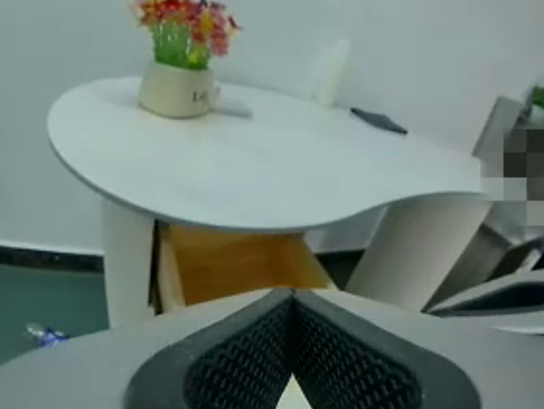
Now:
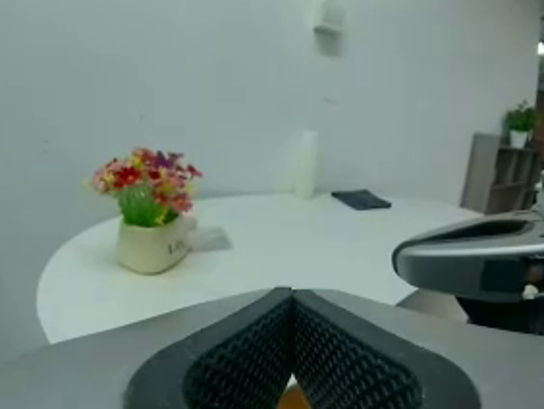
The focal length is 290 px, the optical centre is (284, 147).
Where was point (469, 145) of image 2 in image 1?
[491, 105]
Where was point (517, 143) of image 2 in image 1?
[537, 118]
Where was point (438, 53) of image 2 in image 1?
[483, 4]
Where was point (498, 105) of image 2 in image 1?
[527, 77]
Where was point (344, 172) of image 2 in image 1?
[368, 91]
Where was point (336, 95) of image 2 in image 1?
[376, 14]
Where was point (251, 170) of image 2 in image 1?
[278, 67]
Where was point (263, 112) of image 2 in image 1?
[301, 11]
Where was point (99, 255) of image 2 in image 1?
[118, 97]
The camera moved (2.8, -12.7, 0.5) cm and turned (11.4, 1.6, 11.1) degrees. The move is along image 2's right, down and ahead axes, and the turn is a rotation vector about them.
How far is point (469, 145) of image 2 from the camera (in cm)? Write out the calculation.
In image 1: (491, 105)
Lens distortion: too large to triangulate
Depth: about 137.2 cm
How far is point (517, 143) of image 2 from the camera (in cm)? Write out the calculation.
In image 1: (537, 118)
Lens distortion: too large to triangulate
Depth: about 146.2 cm
